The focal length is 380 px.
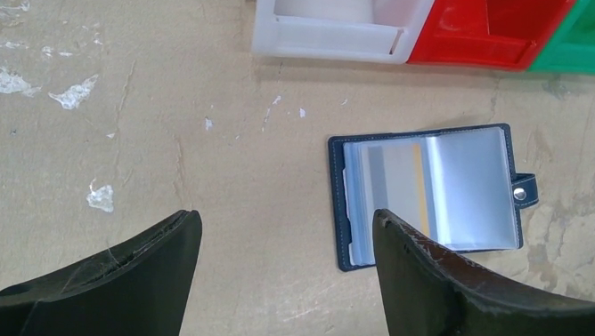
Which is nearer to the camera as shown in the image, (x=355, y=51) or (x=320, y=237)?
(x=355, y=51)

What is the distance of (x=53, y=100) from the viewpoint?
0.245 meters

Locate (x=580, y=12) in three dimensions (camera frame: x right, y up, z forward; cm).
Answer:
(22.1, 12.1, 28.7)

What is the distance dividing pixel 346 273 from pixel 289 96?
0.470ft

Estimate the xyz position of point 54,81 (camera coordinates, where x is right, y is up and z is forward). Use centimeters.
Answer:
(-15.6, 5.6, 24.6)

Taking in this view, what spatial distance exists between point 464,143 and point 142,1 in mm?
265

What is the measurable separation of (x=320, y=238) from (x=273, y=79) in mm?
126

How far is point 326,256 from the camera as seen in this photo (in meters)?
0.294

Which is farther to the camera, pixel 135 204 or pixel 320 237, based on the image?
pixel 320 237

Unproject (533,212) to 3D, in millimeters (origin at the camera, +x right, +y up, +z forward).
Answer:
(224, -42, 357)

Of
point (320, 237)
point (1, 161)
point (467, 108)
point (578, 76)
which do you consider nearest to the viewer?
point (1, 161)

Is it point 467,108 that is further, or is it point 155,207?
point 467,108

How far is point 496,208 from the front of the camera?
0.295 metres

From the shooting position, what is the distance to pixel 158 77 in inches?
10.41

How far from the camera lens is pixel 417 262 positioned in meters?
0.093

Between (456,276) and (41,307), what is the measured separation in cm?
7.7

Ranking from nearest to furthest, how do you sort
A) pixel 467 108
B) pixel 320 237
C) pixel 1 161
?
pixel 1 161 < pixel 320 237 < pixel 467 108

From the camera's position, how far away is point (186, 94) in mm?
270

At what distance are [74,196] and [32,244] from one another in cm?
3.6

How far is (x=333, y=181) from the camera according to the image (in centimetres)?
29.4

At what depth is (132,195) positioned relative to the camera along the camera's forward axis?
25.6 centimetres

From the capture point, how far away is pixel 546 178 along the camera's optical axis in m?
0.363

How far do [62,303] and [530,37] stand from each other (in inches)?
14.26
